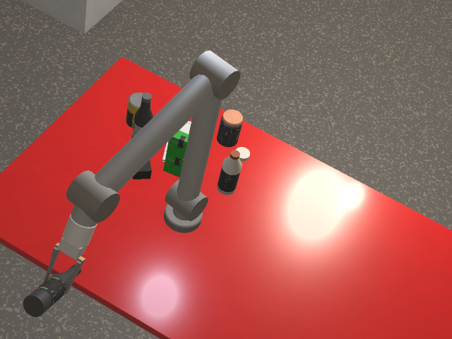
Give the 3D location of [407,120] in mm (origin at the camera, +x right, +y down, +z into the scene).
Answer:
(877, -237, 4298)

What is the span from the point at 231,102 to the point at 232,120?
122.1 centimetres

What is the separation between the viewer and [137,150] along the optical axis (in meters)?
2.24

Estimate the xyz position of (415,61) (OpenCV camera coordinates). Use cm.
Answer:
(97.8, -55.9, 459.5)

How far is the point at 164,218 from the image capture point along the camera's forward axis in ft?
9.13

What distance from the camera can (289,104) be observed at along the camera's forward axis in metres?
4.23

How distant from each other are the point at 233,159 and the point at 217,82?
0.54 metres

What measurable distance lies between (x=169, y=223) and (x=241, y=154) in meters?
0.40

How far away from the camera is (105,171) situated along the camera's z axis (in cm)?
222.4

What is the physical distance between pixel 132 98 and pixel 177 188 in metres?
0.43

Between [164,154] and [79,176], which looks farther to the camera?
[164,154]

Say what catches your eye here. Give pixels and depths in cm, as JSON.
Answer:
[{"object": "box", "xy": [176, 153], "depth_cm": 284.4}]

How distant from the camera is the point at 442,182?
4.07 metres

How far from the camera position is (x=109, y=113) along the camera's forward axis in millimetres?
3051

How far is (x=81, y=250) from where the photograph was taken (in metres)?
2.28

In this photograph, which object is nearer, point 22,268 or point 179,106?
point 179,106

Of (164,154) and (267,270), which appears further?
(164,154)

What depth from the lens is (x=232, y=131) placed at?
297.5cm
